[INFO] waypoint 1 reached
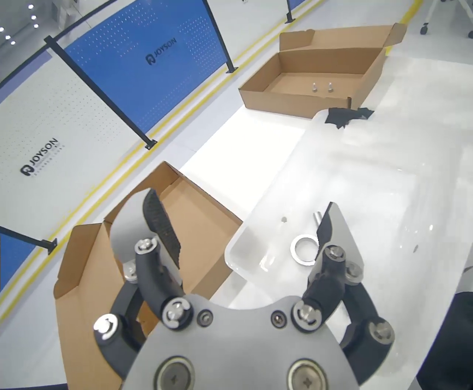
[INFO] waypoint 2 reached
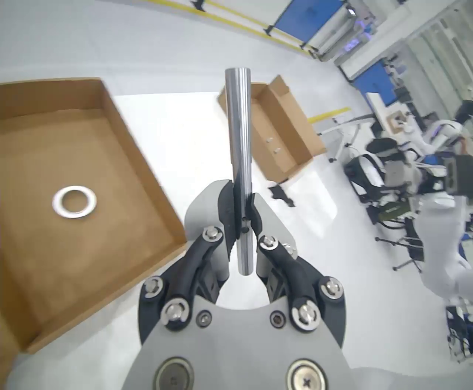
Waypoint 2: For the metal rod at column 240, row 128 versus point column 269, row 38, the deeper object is point column 269, row 38.
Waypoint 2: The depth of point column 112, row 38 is 1.18 metres.
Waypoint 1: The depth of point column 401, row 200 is 0.26 metres.
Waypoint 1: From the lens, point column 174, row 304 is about 0.06 metres away.
